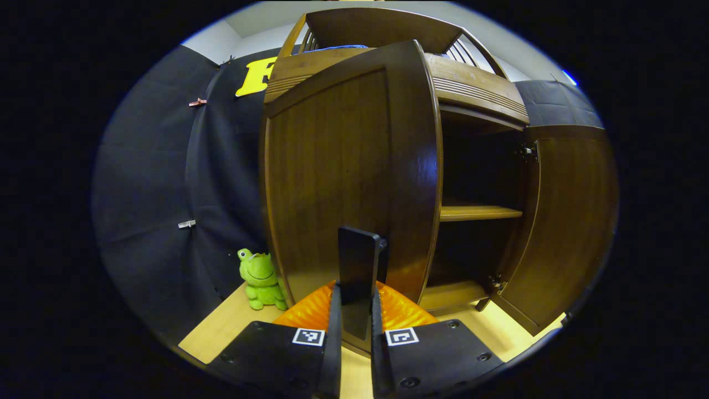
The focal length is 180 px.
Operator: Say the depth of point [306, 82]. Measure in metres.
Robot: The camera is 0.167m from point [306, 82].
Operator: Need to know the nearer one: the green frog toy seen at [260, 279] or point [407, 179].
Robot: Point [407, 179], by the look of it.
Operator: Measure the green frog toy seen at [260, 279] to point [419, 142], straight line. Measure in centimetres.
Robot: They're about 53.2cm apart.
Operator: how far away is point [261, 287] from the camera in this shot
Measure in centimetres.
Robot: Roughly 42.7cm from the viewpoint.
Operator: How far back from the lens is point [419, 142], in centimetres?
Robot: 11.3cm from the camera.
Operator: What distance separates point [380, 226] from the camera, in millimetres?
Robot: 149mm or so.
